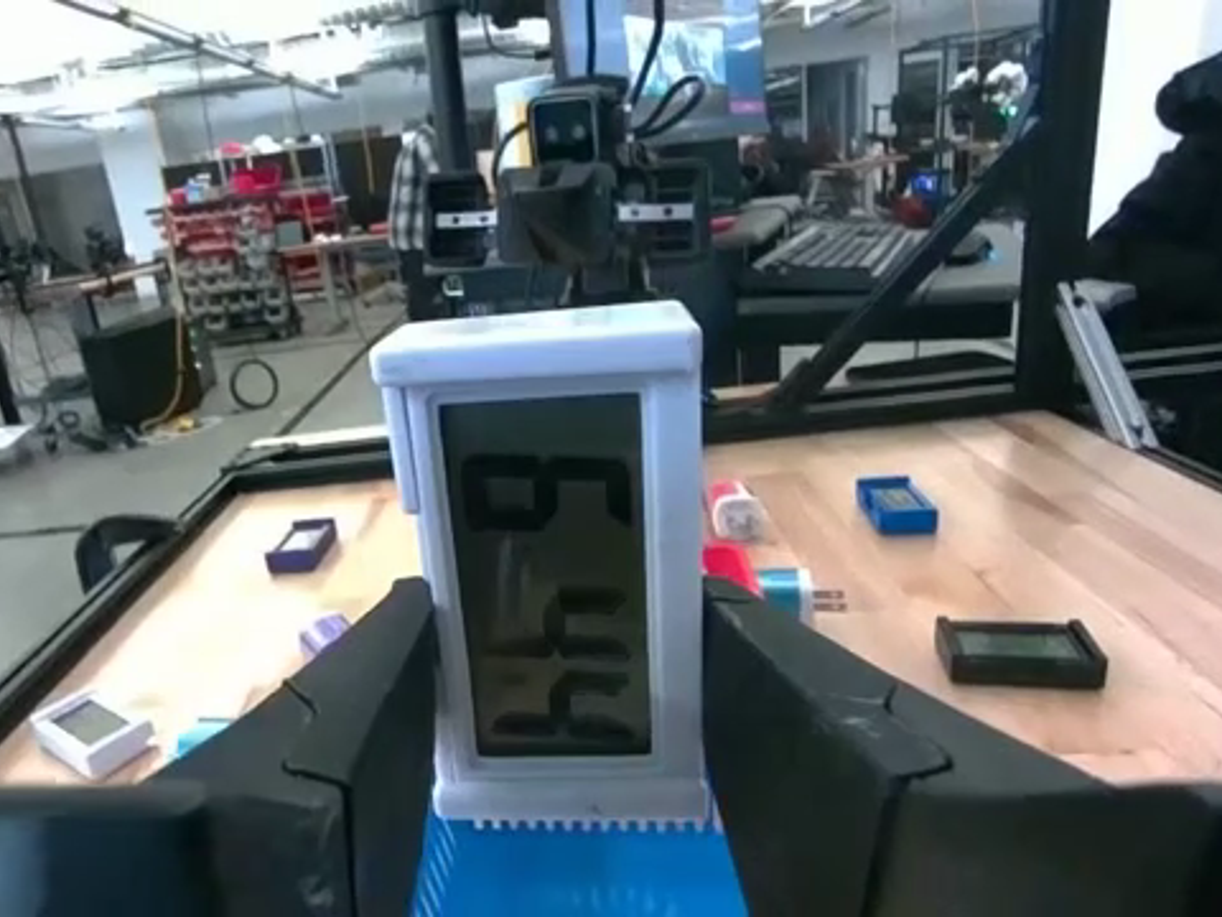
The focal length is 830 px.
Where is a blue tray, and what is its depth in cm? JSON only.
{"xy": [497, 869], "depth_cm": 29.7}
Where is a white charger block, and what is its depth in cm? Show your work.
Position in the image: (90, 734)
Endpoints: (71, 766), (105, 704)
Span in the image = √((105 - 71)² + (766 - 704)²) = 71 px
Real span ≈ 3.6 cm
Distance = focal length · real span / span in the image = 830 · 3.6 / 71 = 42.1 cm
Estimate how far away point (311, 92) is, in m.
4.793
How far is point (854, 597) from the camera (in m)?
0.460
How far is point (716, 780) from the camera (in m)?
0.092
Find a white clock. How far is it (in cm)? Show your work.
Position in the image: (543, 408)
Endpoints: (425, 568), (699, 559)
Span in the image = √((699 - 425)² + (568 - 559)²) = 274 px
Real span ≈ 3.2 cm
Distance = focal length · real span / span in the image = 830 · 3.2 / 274 = 9.7 cm
